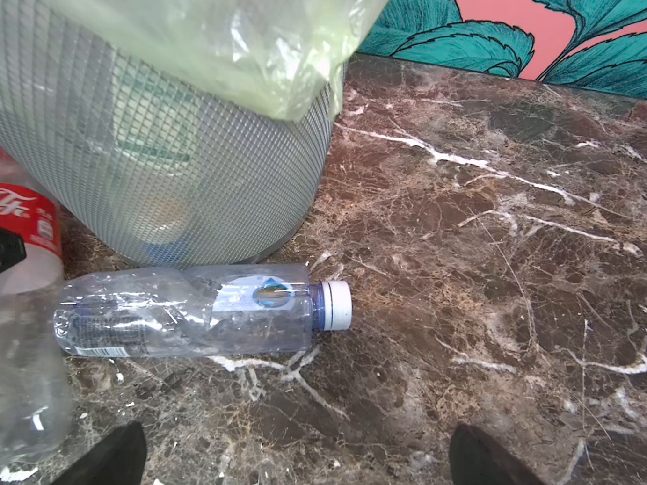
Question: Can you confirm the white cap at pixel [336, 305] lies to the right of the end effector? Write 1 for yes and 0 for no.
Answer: 1

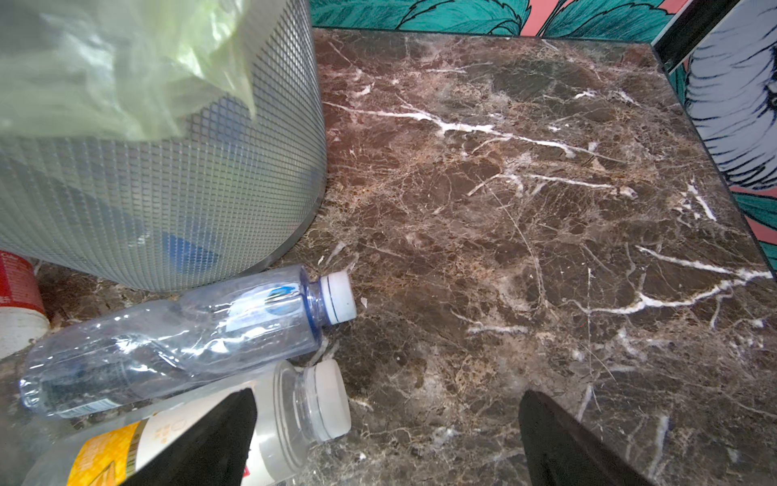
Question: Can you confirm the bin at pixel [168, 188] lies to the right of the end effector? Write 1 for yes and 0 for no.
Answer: 0

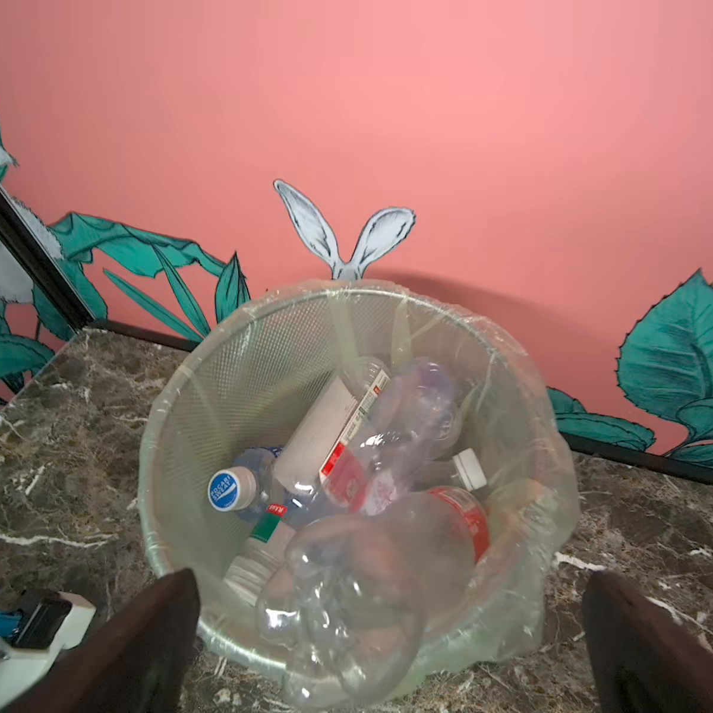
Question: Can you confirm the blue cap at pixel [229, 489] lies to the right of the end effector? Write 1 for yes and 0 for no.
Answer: 0

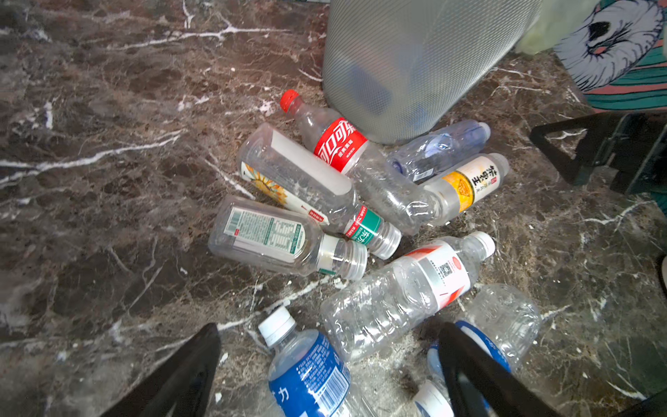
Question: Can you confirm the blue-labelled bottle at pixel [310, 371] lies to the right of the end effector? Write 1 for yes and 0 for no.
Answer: 0

